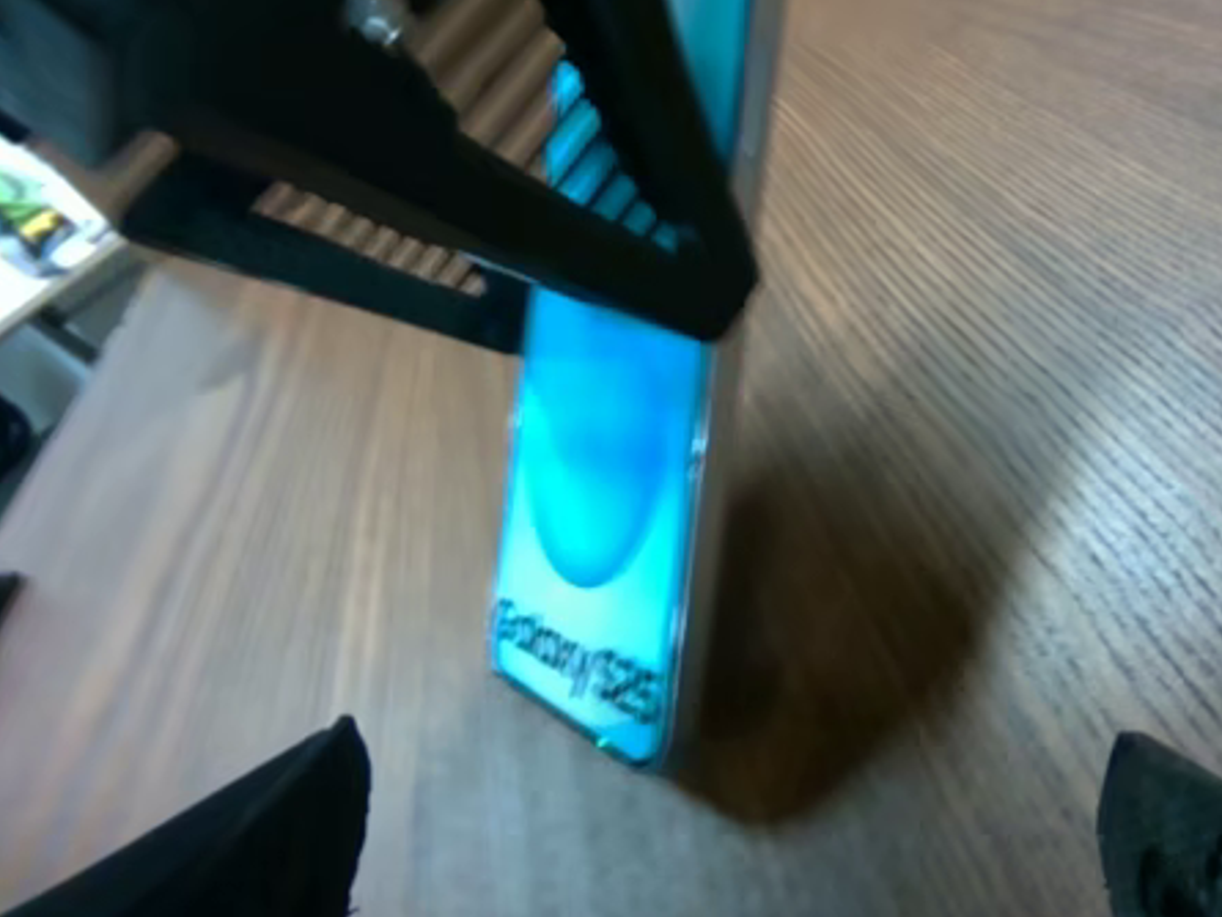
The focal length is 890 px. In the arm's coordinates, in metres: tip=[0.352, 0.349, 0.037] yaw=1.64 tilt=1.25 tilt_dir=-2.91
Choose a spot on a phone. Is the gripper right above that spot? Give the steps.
Phone: at (624, 385)
Going straight down, the gripper lands at: (887, 914)
Gap right in the image ≈ -0.022 m
Gap up in the image ≈ 0.075 m
Image right, in the arm's axes = (cos(yaw), sin(yaw)) = (cos(1.64), sin(1.64)) = (-0.069, 0.998)
Image up, in the arm's axes = (-sin(yaw), cos(yaw)) = (-0.998, -0.069)
Move = gap right × image right + gap up × image up = -0.022 × (-0.069, 0.998) + 0.075 × (-0.998, -0.069) = (-0.073, -0.027) m
Target = tip + move = (0.352, 0.349) + (-0.073, -0.027) = (0.279, 0.322) m
Distance to move = √((-0.073)² + (-0.027)²) = 0.078 m
Lined up (within 0.02 m)? 0.078 ≥ 0.02, so no
